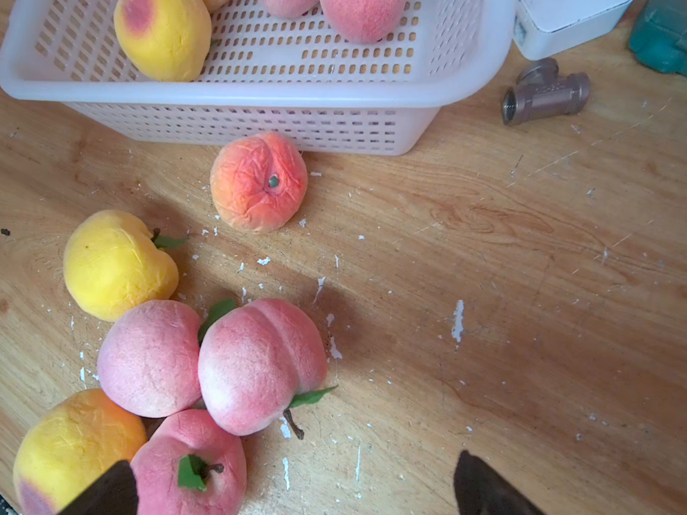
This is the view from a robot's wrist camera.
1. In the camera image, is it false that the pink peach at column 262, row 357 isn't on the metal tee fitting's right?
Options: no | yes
no
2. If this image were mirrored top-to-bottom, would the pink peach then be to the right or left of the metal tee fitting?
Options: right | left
left
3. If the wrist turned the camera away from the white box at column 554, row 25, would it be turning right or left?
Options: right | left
left
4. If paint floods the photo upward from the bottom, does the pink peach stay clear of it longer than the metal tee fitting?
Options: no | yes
no
